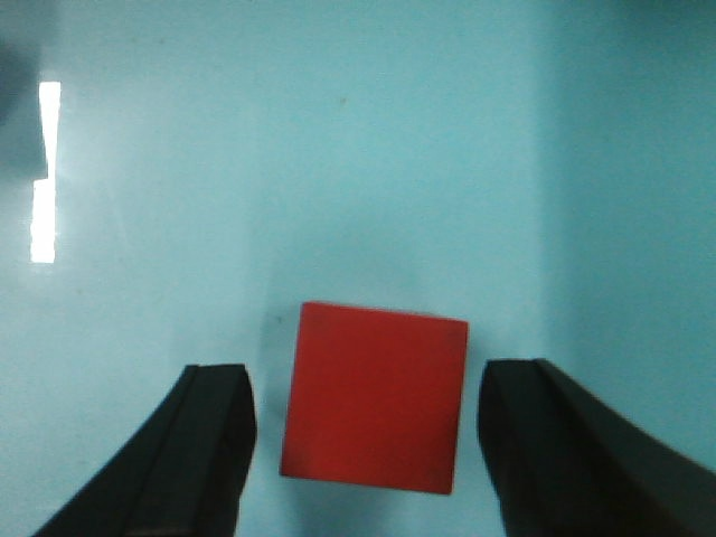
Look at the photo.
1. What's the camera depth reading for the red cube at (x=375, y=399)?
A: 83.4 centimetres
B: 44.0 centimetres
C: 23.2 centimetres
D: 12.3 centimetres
D: 12.3 centimetres
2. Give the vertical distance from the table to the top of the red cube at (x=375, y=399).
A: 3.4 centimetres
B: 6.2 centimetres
A: 3.4 centimetres
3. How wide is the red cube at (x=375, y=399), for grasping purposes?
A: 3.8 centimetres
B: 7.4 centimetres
A: 3.8 centimetres
